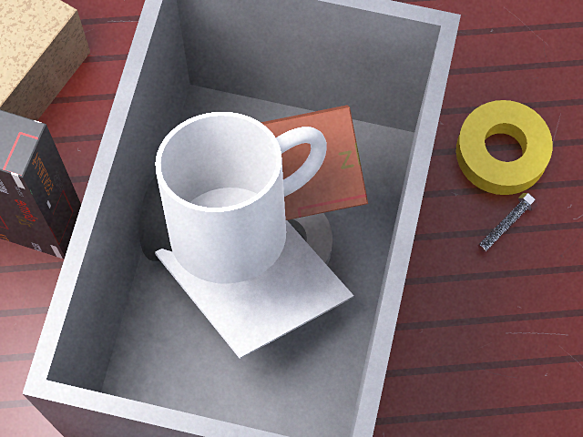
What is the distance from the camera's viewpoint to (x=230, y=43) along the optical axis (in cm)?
87.1

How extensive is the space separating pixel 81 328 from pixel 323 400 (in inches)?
7.71

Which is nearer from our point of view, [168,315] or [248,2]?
[248,2]

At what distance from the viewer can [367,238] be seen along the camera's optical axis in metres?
0.909

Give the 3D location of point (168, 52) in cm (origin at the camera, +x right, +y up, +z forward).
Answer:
(-8.5, 11.5, 84.4)

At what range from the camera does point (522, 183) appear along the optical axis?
2.977 feet

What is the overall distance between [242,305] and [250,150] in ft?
0.415

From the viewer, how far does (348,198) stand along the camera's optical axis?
31.43 inches

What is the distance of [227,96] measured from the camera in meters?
0.948

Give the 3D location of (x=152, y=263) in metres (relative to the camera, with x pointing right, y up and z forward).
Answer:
(-0.102, -0.033, 0.901)

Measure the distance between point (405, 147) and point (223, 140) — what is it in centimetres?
22.3

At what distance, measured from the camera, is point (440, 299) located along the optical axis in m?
0.896

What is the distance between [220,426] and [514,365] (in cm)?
27.4

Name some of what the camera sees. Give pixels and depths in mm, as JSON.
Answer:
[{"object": "mug", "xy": [229, 177], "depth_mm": 783}, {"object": "bolt", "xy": [508, 220], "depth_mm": 907}]

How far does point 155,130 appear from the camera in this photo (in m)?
0.856

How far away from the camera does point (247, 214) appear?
0.701m

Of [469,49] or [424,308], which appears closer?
[424,308]
